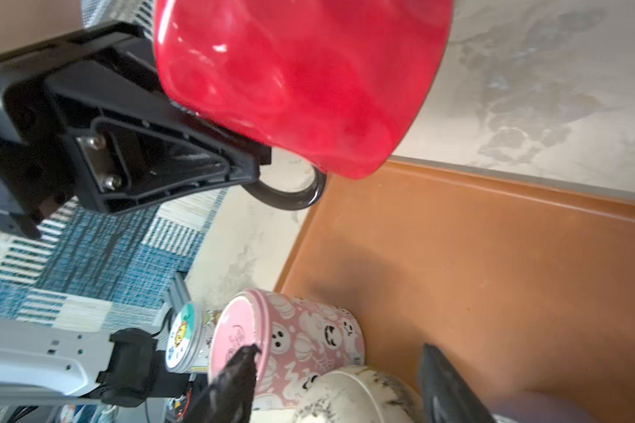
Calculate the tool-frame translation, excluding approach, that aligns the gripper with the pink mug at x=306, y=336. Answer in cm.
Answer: left by 2.4, down by 12.1
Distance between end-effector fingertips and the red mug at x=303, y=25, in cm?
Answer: 9.8
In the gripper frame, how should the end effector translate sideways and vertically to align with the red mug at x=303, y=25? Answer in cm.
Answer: left by 0.9, up by 9.0
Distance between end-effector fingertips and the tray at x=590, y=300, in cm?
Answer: 18.5
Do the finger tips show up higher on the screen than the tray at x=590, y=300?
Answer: no
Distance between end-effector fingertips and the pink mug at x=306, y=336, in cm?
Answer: 16.4
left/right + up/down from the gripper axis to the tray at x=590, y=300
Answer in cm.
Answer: right by 16.1, down by 5.2
